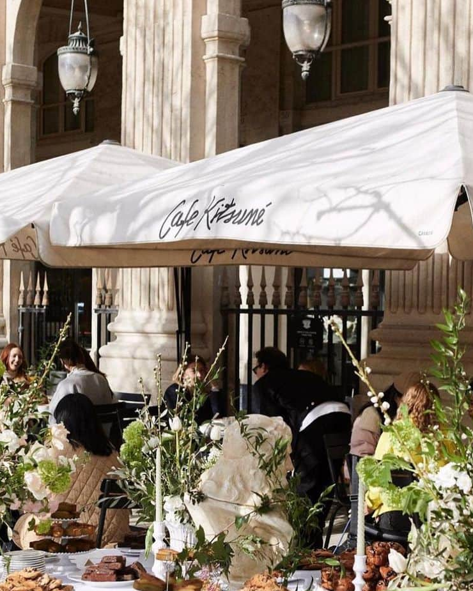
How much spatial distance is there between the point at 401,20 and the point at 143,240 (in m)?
5.12

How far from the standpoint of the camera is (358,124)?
5437 mm

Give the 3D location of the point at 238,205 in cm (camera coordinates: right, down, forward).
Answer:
(1, -37, 483)

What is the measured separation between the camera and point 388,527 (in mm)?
5818

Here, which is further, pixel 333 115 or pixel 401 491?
pixel 333 115

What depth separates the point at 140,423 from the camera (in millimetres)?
4584

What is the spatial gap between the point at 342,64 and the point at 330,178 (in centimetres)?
1446

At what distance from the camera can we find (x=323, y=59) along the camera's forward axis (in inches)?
746

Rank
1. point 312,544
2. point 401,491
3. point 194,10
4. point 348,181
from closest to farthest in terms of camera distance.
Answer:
point 401,491 < point 348,181 < point 312,544 < point 194,10

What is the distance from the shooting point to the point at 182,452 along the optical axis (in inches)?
170

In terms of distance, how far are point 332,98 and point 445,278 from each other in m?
10.2

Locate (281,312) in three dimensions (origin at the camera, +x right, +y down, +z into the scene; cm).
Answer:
(41, 16, 1067)

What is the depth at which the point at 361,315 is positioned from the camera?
10173 mm

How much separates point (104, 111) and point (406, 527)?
17.6 metres

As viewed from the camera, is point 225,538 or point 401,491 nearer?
point 401,491

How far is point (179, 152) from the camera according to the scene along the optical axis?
1185 cm

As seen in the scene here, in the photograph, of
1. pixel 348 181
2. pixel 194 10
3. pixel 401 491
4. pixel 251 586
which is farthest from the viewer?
pixel 194 10

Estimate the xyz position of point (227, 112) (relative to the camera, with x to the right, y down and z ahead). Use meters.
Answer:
(-0.09, -1.87, 11.87)

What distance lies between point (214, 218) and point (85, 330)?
54.5 ft

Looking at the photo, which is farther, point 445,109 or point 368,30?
point 368,30

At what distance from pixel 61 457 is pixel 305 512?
103 centimetres

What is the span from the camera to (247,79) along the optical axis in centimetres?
1971

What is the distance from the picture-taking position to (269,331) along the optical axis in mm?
12747
